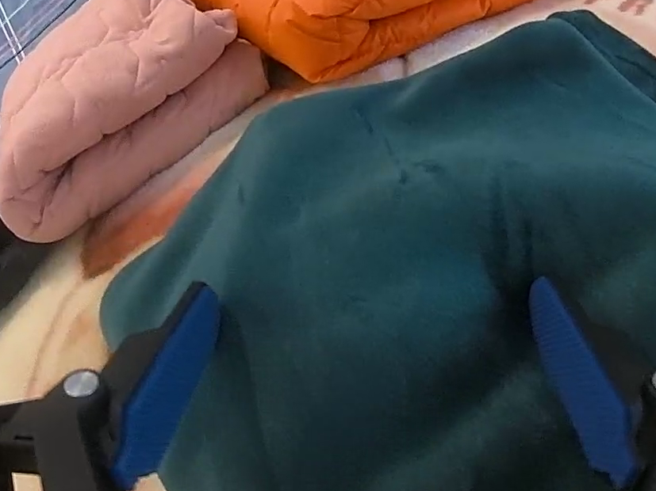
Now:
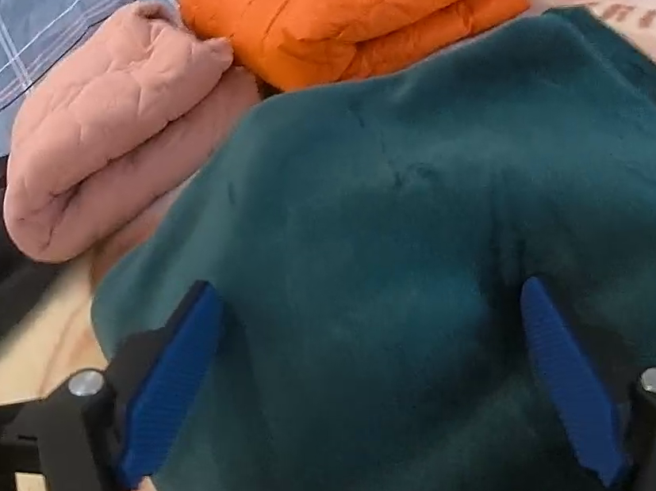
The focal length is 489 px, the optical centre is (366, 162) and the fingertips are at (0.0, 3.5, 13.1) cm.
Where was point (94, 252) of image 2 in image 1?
[87, 231]
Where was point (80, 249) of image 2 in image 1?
[72, 228]
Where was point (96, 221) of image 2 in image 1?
[89, 199]
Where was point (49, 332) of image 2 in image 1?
[40, 317]
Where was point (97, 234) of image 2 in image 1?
[91, 213]
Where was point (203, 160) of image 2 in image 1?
[205, 144]
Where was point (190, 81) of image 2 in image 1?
[191, 54]
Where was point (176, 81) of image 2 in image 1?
[176, 53]
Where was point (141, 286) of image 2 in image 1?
[152, 288]
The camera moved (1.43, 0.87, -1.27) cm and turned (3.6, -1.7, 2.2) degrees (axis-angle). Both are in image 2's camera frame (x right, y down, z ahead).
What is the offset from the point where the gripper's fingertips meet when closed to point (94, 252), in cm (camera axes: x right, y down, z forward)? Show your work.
Same point in image 1: (87, 231)
Lens distortion: too large to triangulate
Depth: about 30.7 cm
Right of the camera: about -19.5 cm
Down from the camera: about 6.4 cm
Offset = (right, down, depth) - fingertips = (-19.5, 6.4, 30.7) - (0.0, 3.5, 13.1) = (-19.5, 2.9, 17.6) cm
Would closing now pinch that exact spot? no
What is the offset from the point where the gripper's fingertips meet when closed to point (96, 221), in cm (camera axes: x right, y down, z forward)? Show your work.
Same point in image 1: (89, 199)
Lens distortion: too large to triangulate
Depth: about 30.8 cm
Right of the camera: about -19.2 cm
Down from the camera: about 4.2 cm
Offset = (right, down, depth) - fingertips = (-19.2, 4.2, 30.8) - (0.0, 3.5, 13.1) = (-19.2, 0.7, 17.7) cm
Would closing now pinch that exact spot? no
